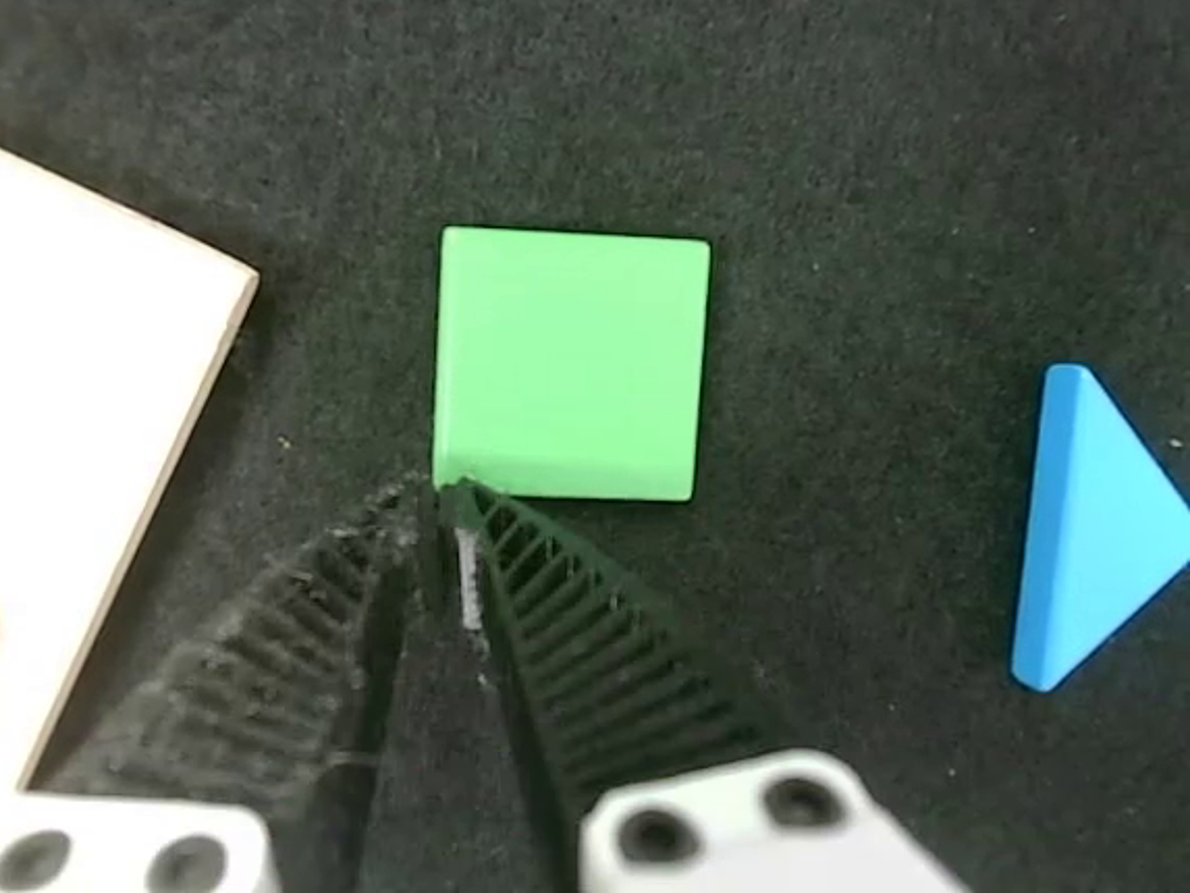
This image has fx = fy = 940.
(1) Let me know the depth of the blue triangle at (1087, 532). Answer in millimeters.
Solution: 136 millimeters
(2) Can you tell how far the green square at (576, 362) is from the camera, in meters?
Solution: 0.128 meters
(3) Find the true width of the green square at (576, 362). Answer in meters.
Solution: 0.037 meters
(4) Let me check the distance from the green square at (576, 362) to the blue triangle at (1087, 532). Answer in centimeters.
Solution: 7.8 centimeters
